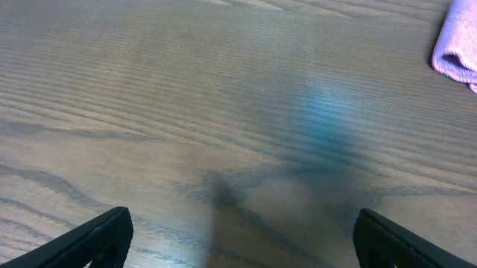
Along its own axes, the gripper should go toward the cloth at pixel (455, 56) by 8.0 inches right and 1.5 inches up.
Depth-wise, along the approach, the cloth lies in front of the fingers by 6.5 inches.
